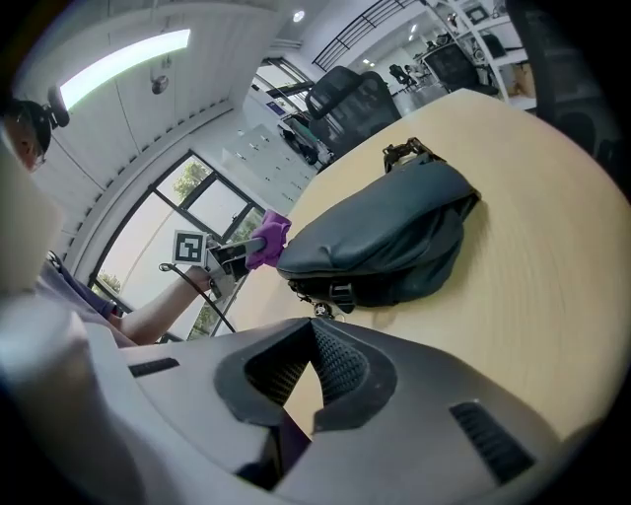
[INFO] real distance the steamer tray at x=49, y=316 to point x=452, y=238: not in this picture
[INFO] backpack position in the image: x=385, y=242
